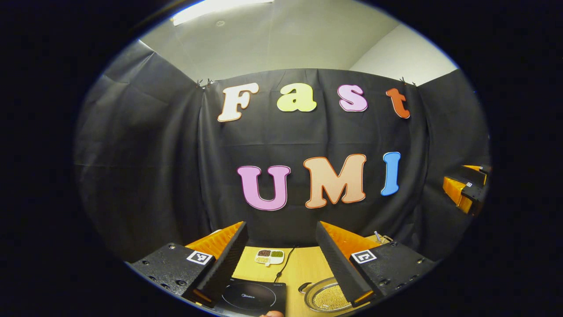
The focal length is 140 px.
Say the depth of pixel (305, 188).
~80.7 cm

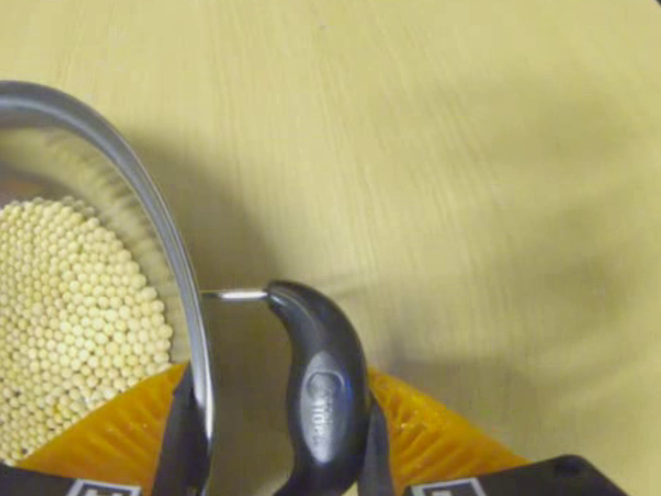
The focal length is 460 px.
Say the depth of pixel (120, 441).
~9.2 cm

